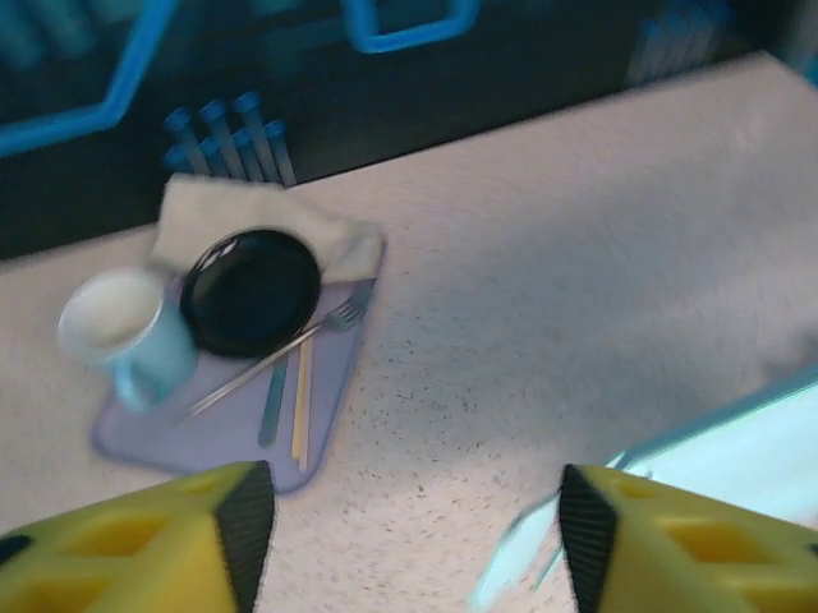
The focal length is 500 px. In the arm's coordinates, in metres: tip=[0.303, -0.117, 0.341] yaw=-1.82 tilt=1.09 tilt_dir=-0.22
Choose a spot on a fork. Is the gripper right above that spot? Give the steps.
Fork: at (335, 317)
Spot straight below the gripper: (445, 611)
Error right in the image ≈ -0.102 m
Error up in the image ≈ 0.257 m
Image right, in the arm's axes = (cos(yaw), sin(yaw)) = (cos(-1.82), sin(-1.82)) = (-0.247, -0.969)
Image up, in the arm's axes = (-sin(yaw), cos(yaw)) = (0.969, -0.247)
Move = error right × image right + error up × image up = -0.102 × (-0.247, -0.969) + 0.257 × (0.969, -0.247) = (0.274, 0.035) m
New position = tip + move = (0.303, -0.117) + (0.274, 0.035) = (0.577, -0.082) m
Length of the move = √(0.274² + 0.035²) = 0.276 m
Lined up (within 0.02 m)? 0.276 ≥ 0.02, so no
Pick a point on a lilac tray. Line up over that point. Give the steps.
Lilac tray: at (326, 409)
Spot straight below the gripper: (445, 611)
Error right in the image ≈ -0.104 m
Error up in the image ≈ 0.159 m
Image right, in the arm's axes = (cos(yaw), sin(yaw)) = (cos(-1.82), sin(-1.82)) = (-0.247, -0.969)
Image up, in the arm's axes = (-sin(yaw), cos(yaw)) = (0.969, -0.247)
Move = error right × image right + error up × image up = -0.104 × (-0.247, -0.969) + 0.159 × (0.969, -0.247) = (0.180, 0.062) m
New position = tip + move = (0.303, -0.117) + (0.180, 0.062) = (0.483, -0.055) m
Length of the move = √(0.180² + 0.062²) = 0.190 m
Lined up before the move (within 0.02 m)? 0.190 ≥ 0.02, so no
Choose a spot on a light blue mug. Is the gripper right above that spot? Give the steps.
Light blue mug: at (128, 335)
Spot straight below the gripper: (445, 611)
Error right in the image ≈ -0.262 m
Error up in the image ≈ 0.194 m
Image right, in the arm's axes = (cos(yaw), sin(yaw)) = (cos(-1.82), sin(-1.82)) = (-0.247, -0.969)
Image up, in the arm's axes = (-sin(yaw), cos(yaw)) = (0.969, -0.247)
Move = error right × image right + error up × image up = -0.262 × (-0.247, -0.969) + 0.194 × (0.969, -0.247) = (0.253, 0.206) m
New position = tip + move = (0.303, -0.117) + (0.253, 0.206) = (0.556, 0.089) m
Length of the move = √(0.253² + 0.206²) = 0.326 m
Lined up (within 0.02 m)? 0.326 ≥ 0.02, so no
